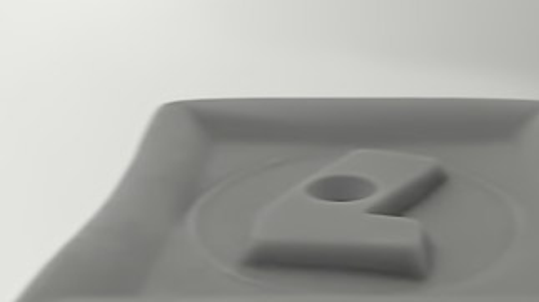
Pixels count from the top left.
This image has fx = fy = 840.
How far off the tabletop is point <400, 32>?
Its height is 0 mm.
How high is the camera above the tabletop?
The camera is at 270 mm.
